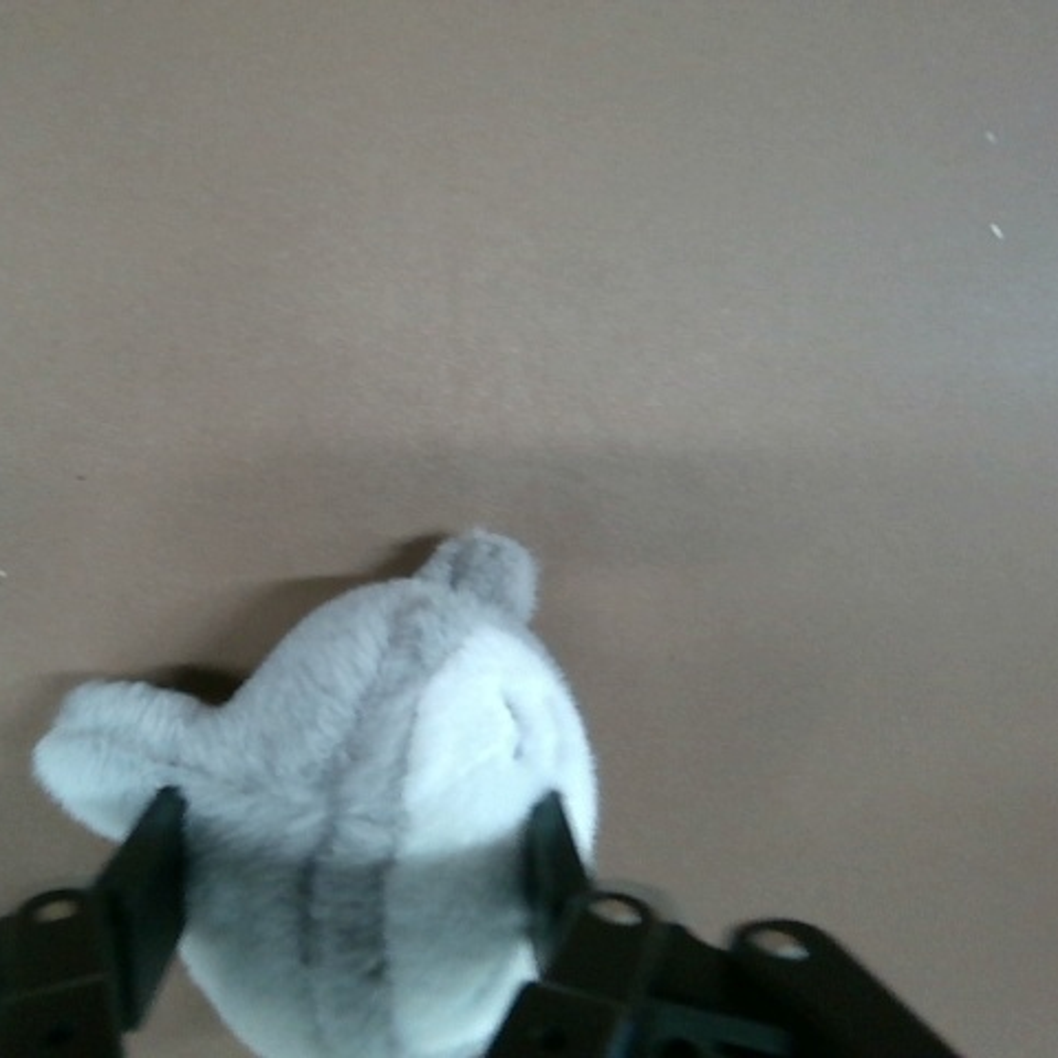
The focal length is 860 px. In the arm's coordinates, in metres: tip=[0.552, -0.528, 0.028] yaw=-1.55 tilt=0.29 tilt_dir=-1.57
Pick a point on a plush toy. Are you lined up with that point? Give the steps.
Plush toy: pixel (362, 787)
Where the gripper would land: (356, 861)
Offset right in the image ~ -0.003 m
Offset up in the image ~ 0.023 m
Image right, in the arm's axes = (cos(yaw), sin(yaw)) = (cos(-1.55), sin(-1.55)) = (0.021, -1.000)
Image up, in the arm's axes = (-sin(yaw), cos(yaw)) = (1.000, 0.021)
Move = offset right * image right + offset up * image up = -0.003 * (0.021, -1.000) + 0.023 * (1.000, 0.021) = (0.023, 0.003) m
Goal = tip + move = (0.552, -0.528) + (0.023, 0.003) = (0.575, -0.525) m
Length of the move = sqrt(0.023**2 + 0.003**2) = 0.023 m
Lined up (within 0.02 m)? 0.023 >= 0.02, so no
